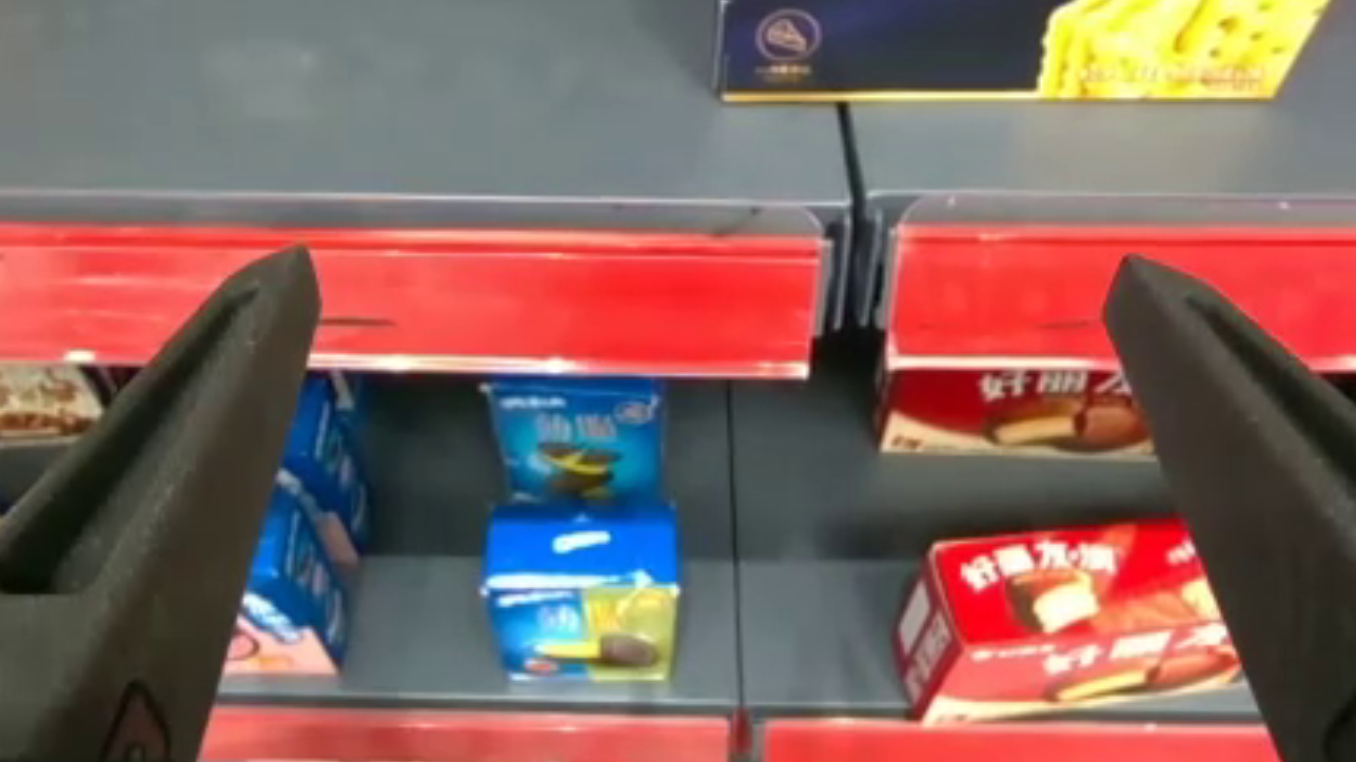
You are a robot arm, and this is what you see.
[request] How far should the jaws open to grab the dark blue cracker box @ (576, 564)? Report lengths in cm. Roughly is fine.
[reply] Around 10 cm
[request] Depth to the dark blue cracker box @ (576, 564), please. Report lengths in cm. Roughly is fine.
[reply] Around 51 cm
